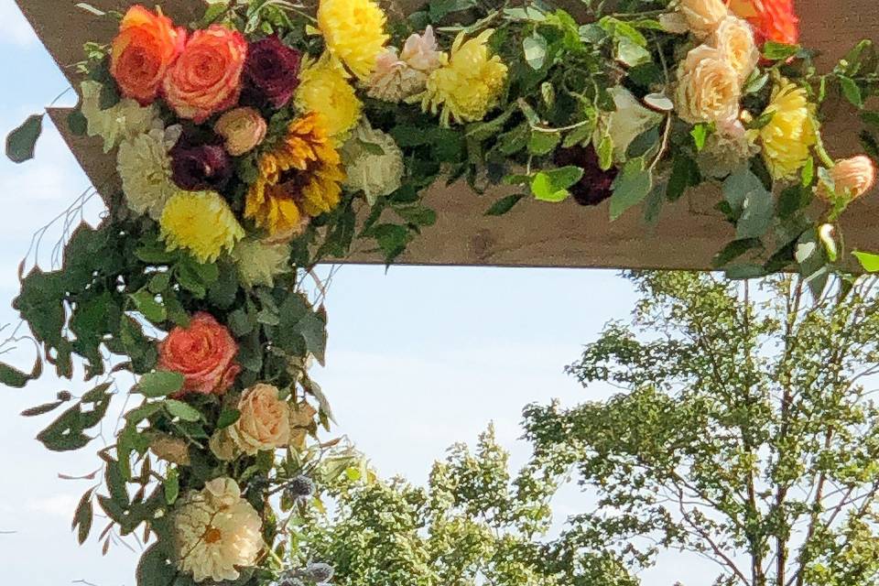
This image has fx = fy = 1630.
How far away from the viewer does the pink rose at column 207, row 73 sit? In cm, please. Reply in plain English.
Its depth is about 132 centimeters.
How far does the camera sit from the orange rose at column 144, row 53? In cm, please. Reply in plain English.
I'd say 132 centimeters.
